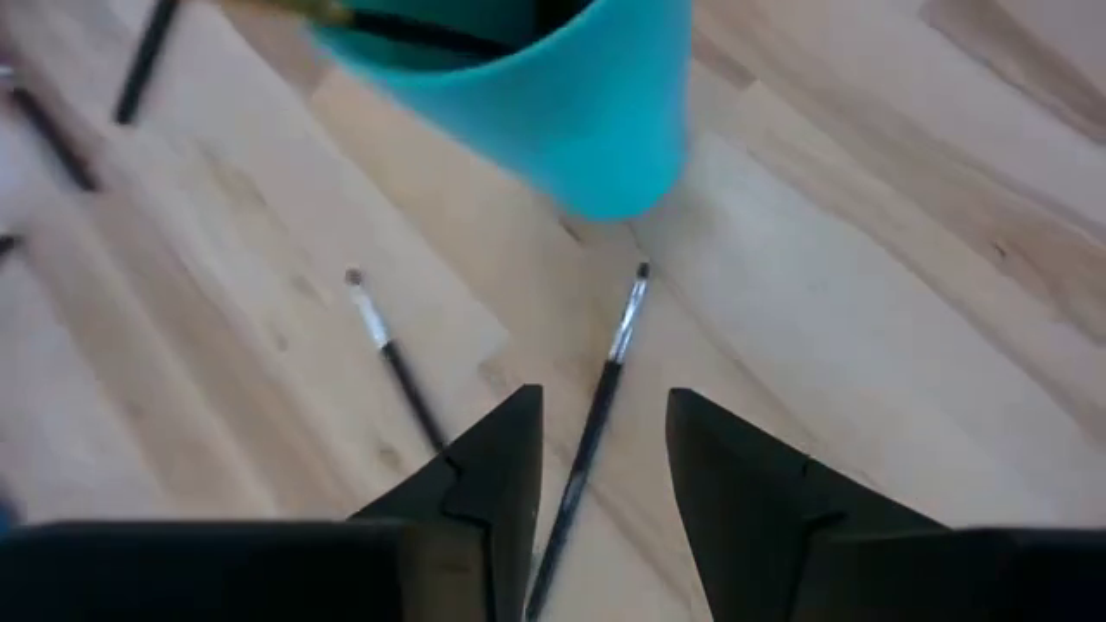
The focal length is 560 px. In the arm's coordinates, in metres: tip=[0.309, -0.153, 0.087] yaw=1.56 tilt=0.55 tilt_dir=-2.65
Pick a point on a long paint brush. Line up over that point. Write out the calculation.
Long paint brush: at (595, 420)
Where the gripper would land: (660, 395)
Gap right in the picture ~ -0.024 m
Gap up in the picture ~ -0.008 m
Picture right, in the arm's axes = (cos(yaw), sin(yaw)) = (cos(1.56), sin(1.56)) = (0.011, 1.000)
Picture up, in the arm's axes = (-sin(yaw), cos(yaw)) = (-1.000, 0.011)
Move = gap right * picture right + gap up * picture up = -0.024 * (0.011, 1.000) + (-0.008) * (-1.000, 0.011) = (0.008, -0.024) m
New position = tip + move = (0.309, -0.153) + (0.008, -0.024) = (0.317, -0.177) m
Length of the move = sqrt(0.008**2 + (-0.024)**2) = 0.025 m
Lined up already (within 0.02 m)? 0.025 >= 0.02, so no
